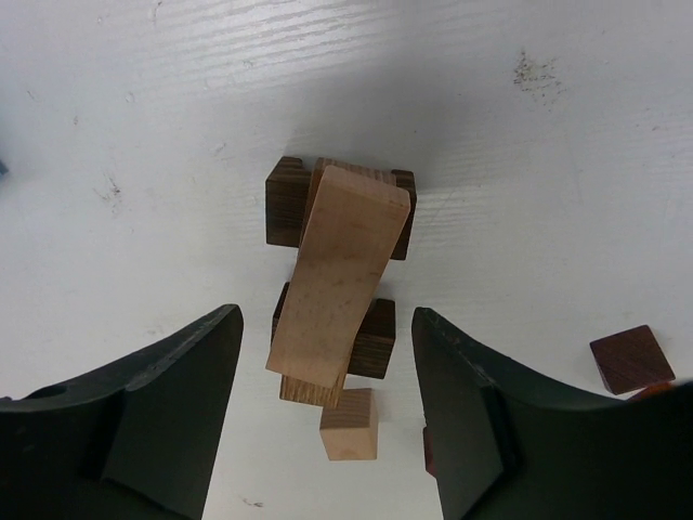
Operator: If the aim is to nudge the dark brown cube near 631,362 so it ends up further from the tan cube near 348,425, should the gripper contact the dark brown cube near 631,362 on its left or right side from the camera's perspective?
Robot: Left.
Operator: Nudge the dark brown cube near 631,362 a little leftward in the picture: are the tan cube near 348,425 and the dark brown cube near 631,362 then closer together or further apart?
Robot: Closer together.
